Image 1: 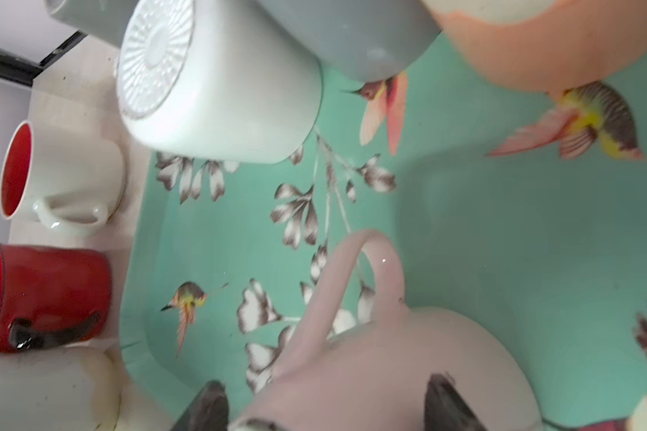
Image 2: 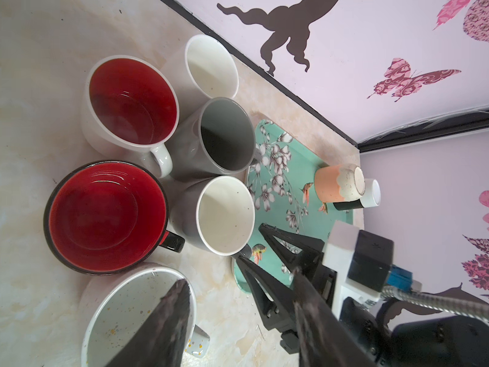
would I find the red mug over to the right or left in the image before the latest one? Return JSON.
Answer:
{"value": "left"}
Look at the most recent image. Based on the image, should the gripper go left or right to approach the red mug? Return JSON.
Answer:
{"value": "left"}
